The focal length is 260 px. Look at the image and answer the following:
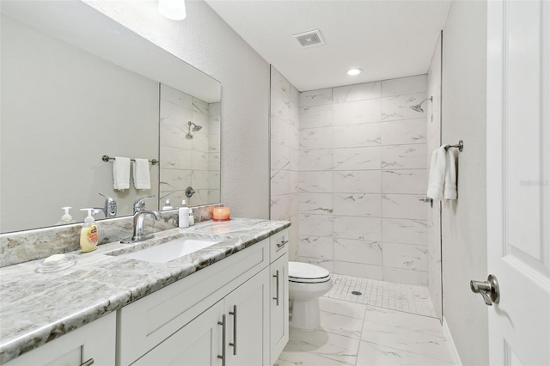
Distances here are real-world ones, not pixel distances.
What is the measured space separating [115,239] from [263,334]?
0.89 m

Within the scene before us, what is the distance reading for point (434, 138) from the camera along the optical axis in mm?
2402

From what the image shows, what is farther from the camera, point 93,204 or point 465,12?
point 465,12

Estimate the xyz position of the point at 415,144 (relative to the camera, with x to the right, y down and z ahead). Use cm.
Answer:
(160, -44, 297)

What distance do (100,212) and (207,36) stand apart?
1353 millimetres

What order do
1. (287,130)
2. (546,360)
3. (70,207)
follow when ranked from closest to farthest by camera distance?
(546,360) → (70,207) → (287,130)

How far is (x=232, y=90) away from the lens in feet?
6.82

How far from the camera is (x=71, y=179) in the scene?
1.06m

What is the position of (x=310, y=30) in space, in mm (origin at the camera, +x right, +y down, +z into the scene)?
(285, -1220, 2088)

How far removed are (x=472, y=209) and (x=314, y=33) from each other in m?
1.71

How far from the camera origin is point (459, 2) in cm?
157

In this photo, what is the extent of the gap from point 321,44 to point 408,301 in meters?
2.59

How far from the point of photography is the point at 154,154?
4.72 feet

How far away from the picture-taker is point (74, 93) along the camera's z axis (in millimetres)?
1067

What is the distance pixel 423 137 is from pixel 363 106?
773 mm

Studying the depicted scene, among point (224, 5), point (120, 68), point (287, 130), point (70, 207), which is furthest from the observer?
point (287, 130)

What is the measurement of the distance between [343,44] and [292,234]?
7.04 feet

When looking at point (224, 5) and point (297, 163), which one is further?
point (297, 163)

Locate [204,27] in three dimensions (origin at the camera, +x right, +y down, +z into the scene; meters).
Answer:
(-0.48, -1.07, 1.79)

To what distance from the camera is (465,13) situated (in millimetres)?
1436

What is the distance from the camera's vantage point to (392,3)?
5.82 feet

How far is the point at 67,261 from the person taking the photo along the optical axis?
883 millimetres
